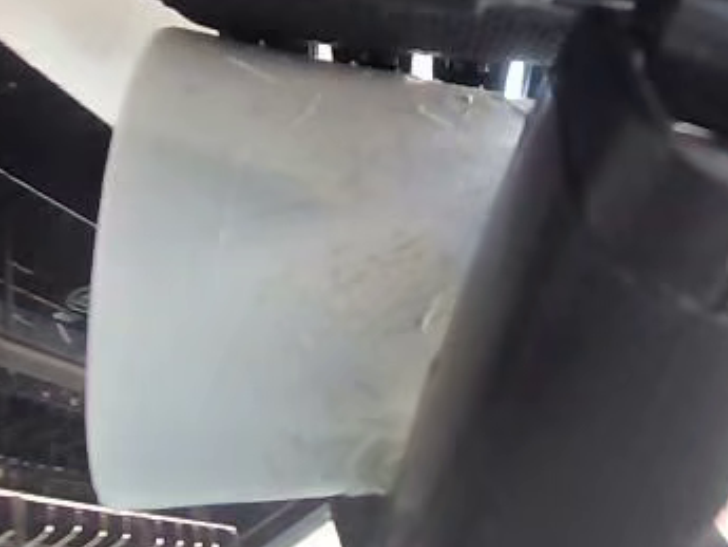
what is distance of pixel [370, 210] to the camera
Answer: 3.1 inches.
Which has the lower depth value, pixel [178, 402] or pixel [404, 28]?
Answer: Pixel [404, 28].
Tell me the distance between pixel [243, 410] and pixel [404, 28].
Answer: 2.0 inches.
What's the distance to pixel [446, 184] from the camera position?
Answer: 3.1 inches.
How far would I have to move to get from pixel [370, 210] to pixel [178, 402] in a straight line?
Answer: 1.3 inches.
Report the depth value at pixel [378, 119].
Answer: 3.2 inches.
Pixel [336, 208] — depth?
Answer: 3.1 inches.
